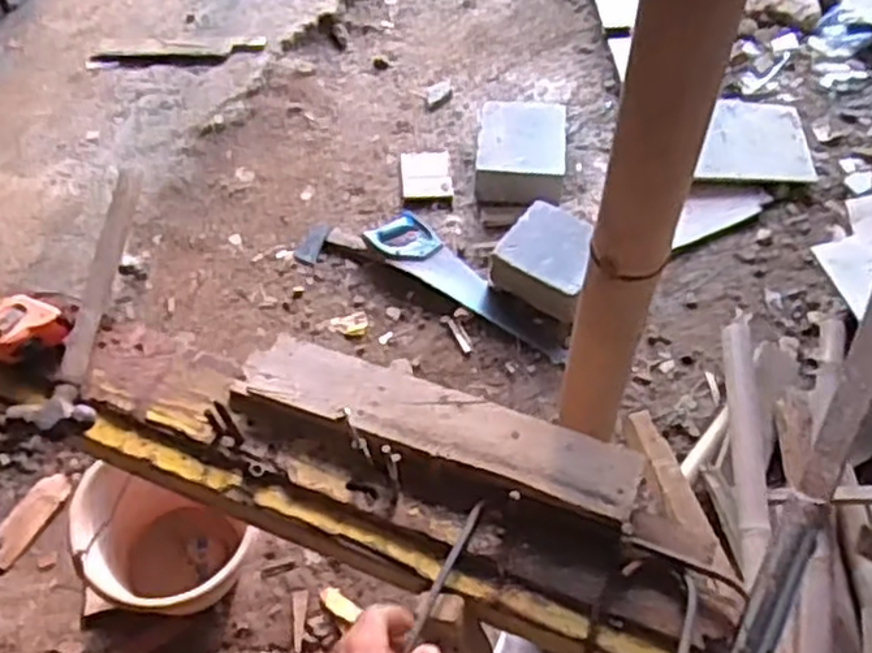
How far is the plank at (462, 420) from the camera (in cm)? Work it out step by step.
Edge pixels: (250, 357), (637, 493)
Actual size: about 32.0 cm
Size in the image = sqrt((637 - 250)^2 + (493 - 357)^2) = 410 px
Focal length: about 850 px
Distance = focal length * actual size / size in the image = 850 * 32.0 / 410 = 66.3 cm
